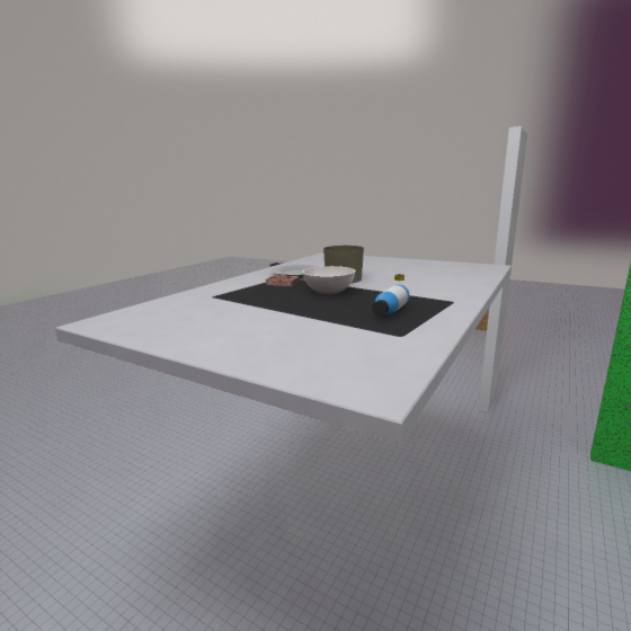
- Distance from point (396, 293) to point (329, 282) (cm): 18.9
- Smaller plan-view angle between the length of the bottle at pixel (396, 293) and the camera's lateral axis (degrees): 60
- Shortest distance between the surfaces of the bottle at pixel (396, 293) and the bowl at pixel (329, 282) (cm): 11.8
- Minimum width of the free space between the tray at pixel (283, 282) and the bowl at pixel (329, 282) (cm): 6.1
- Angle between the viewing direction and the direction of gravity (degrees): 73
